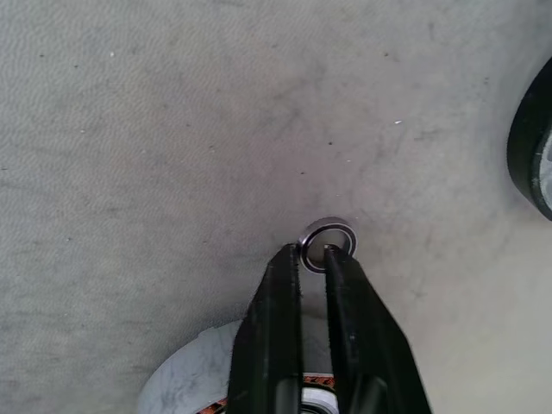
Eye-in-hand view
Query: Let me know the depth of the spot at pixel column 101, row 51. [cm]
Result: About 7 cm.
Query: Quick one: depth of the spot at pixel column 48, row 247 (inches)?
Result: Approximately 3 in.
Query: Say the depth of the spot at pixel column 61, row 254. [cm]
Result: About 9 cm from the camera.
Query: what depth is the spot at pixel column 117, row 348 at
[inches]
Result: About 4 in.
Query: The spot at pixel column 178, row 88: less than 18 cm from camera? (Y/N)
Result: Y.
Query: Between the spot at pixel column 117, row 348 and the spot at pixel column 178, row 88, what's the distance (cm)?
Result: It comes to 8 cm.
